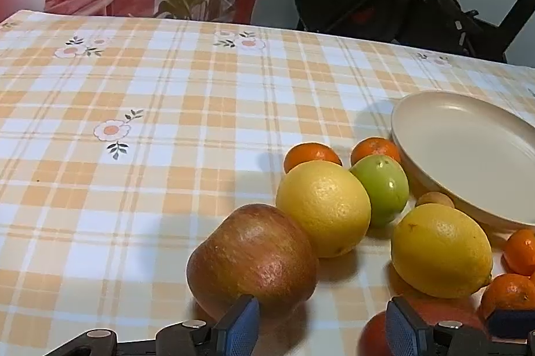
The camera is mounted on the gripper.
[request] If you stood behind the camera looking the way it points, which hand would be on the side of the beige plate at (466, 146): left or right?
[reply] right
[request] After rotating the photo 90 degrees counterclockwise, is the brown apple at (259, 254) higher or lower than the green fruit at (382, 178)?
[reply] lower
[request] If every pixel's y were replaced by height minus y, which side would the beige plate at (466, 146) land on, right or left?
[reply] right
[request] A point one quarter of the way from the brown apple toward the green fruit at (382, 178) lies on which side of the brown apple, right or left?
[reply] right
